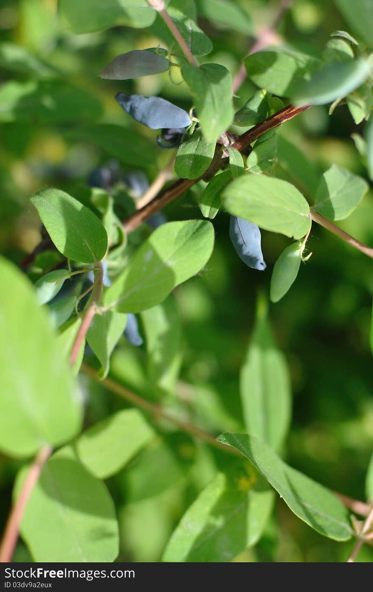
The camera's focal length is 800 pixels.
Of the oval green leaf at (x=296, y=488) and the green leaf at (x=266, y=388), which lies nearer to the camera?
oval green leaf
Of the spot at pixel (x=173, y=465) and the blue honeysuckle berry at (x=153, y=111), which lies nearer to the camera?
blue honeysuckle berry at (x=153, y=111)
Of the spot at pixel (x=305, y=431) and the spot at pixel (x=270, y=360), which lies nearer to the camera?
spot at pixel (x=270, y=360)
distance from the green leaf at (x=266, y=388) to the spot at pixel (x=305, y=431) (centimeters)? Roughly is fine. Leave out the unit.
10
The spot at pixel (x=50, y=383) closer than 10 cm to the lens?
no
